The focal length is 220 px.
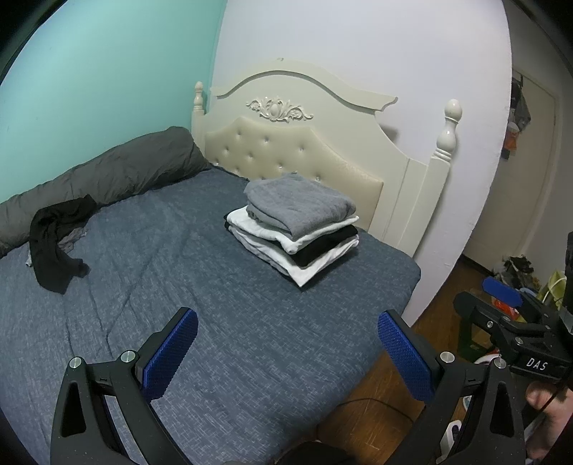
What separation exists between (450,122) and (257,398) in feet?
2.793

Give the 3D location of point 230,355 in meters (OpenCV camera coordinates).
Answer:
(-0.117, 0.227, 0.392)

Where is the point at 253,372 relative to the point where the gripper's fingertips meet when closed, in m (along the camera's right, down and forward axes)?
(-0.067, 0.212, 0.234)

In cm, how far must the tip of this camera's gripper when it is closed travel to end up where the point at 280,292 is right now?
43.1

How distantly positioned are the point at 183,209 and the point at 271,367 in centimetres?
72.8

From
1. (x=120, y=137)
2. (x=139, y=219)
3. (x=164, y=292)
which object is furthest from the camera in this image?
(x=120, y=137)

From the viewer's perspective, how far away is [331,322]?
18.84 inches

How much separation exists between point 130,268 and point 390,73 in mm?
1092

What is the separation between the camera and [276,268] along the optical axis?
591 mm

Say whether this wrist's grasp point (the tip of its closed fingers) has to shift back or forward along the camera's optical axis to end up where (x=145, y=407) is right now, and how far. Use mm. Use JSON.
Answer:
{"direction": "back", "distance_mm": 89}

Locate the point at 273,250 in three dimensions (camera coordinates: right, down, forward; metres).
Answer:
(-0.037, 0.020, 0.571)

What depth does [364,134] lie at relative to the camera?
0.662 m

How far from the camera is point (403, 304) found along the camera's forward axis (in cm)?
54.5

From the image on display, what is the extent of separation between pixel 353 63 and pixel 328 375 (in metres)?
1.010

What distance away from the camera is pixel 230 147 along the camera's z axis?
107.7 cm

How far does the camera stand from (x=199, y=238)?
28.07 inches

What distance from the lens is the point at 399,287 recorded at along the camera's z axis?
57.5 centimetres

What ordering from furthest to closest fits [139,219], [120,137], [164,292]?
[120,137]
[139,219]
[164,292]

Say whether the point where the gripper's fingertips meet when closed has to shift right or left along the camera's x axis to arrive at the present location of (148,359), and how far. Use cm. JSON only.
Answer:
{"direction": "left", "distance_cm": 5.2}

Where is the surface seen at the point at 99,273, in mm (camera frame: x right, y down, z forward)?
(-580, 94, 487)

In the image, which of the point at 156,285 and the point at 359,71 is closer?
the point at 156,285

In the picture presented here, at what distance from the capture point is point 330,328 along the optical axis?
18.25 inches

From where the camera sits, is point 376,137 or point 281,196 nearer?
point 281,196

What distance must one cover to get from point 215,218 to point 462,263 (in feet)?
7.197

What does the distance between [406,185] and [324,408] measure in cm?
68.0

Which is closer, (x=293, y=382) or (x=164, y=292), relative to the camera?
(x=293, y=382)

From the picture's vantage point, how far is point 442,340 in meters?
0.976
